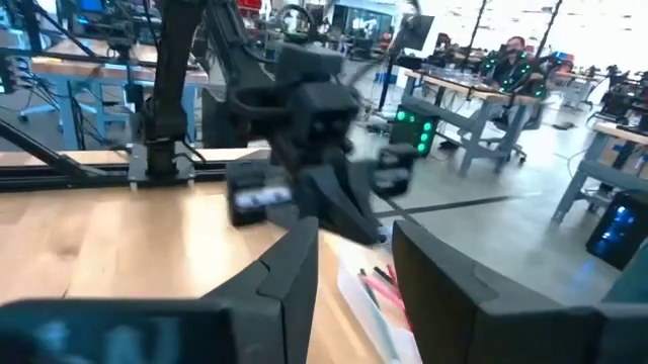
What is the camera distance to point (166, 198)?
0.626 m

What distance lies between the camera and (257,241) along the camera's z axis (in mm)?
557

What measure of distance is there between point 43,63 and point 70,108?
23.8cm

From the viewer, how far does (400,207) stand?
8.242 ft

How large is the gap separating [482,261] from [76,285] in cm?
212.0

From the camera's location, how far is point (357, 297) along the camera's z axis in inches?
17.80

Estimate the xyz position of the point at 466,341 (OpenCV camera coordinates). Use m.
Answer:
(0.028, 0.031, 0.062)

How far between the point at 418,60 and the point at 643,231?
108.62 inches

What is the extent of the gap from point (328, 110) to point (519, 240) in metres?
2.548

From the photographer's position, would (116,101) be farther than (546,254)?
Yes

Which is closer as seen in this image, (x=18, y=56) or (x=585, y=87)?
(x=18, y=56)

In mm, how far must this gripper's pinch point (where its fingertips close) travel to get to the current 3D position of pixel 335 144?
208

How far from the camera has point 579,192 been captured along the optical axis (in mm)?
2661

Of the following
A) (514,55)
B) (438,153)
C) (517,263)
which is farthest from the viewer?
(438,153)

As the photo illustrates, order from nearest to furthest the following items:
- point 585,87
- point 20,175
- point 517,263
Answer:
point 20,175, point 517,263, point 585,87

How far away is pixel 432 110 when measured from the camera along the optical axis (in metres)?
3.535

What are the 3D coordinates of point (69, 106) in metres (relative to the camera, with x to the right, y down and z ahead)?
(-1.284, -0.367, 1.645)

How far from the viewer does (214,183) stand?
2.331 feet

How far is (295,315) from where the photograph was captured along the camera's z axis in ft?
0.243

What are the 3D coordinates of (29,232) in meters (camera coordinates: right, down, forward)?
(-0.441, 0.080, 0.489)

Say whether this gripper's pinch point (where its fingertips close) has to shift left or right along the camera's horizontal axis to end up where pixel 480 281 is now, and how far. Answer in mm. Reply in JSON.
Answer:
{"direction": "right", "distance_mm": 22}

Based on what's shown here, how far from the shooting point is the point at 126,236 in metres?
0.516

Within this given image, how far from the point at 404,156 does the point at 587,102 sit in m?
5.551

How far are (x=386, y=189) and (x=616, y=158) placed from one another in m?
3.041

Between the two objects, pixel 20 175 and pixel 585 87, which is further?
pixel 585 87

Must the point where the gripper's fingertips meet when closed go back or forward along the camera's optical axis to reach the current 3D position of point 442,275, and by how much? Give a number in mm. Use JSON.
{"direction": "back", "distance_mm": 39}

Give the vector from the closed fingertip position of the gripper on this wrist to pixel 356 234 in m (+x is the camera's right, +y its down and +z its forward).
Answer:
(0.017, 0.026, 0.156)
